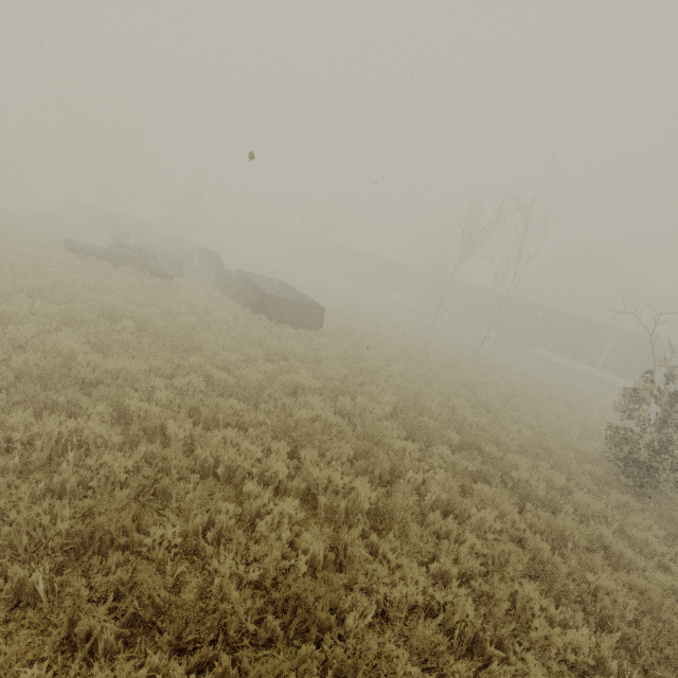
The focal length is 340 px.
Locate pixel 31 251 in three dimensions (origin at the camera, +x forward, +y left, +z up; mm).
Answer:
(12672, 11504, 3267)

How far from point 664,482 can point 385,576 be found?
901cm

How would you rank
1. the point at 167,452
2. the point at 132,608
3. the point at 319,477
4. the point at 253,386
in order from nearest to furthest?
1. the point at 132,608
2. the point at 167,452
3. the point at 319,477
4. the point at 253,386

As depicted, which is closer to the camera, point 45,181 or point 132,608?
point 132,608

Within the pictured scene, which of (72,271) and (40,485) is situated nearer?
(40,485)

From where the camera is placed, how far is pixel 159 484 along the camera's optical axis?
181 inches

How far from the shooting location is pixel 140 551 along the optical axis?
3902mm

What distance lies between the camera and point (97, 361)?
263 inches

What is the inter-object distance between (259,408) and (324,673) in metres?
4.66

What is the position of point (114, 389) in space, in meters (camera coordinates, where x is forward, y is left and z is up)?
(5.82, 3.85, -0.86)

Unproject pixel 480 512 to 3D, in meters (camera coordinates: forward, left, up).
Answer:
(5.75, -2.40, -2.94)

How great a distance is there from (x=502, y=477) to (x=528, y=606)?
156 inches

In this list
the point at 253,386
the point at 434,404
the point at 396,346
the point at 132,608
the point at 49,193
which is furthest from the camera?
the point at 49,193

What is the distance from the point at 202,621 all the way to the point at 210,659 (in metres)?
0.33

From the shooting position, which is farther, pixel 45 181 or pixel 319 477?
pixel 45 181

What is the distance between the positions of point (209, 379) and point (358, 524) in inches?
196

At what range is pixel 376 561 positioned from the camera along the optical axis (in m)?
4.30

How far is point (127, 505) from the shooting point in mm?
4020
